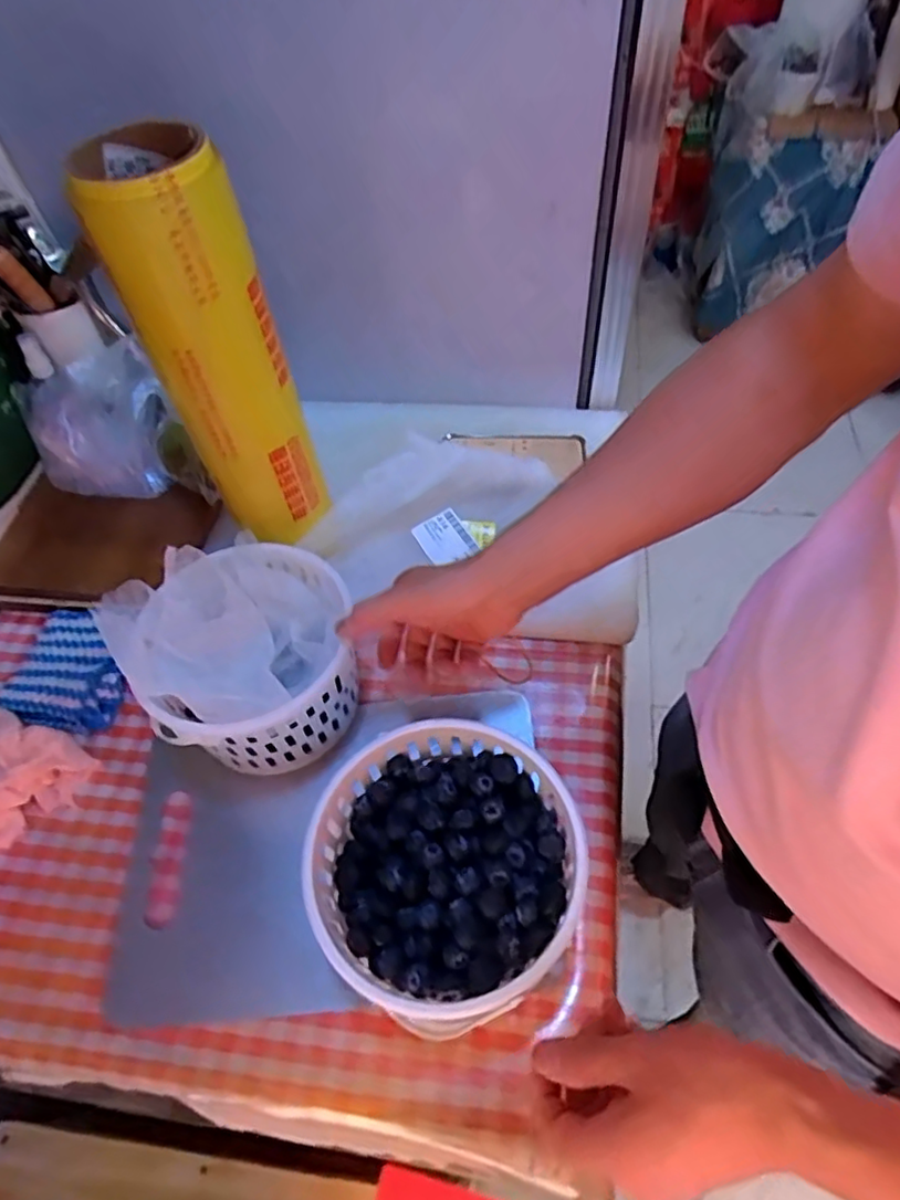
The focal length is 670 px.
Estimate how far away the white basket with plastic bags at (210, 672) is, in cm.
55.8
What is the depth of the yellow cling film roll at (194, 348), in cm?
52.3
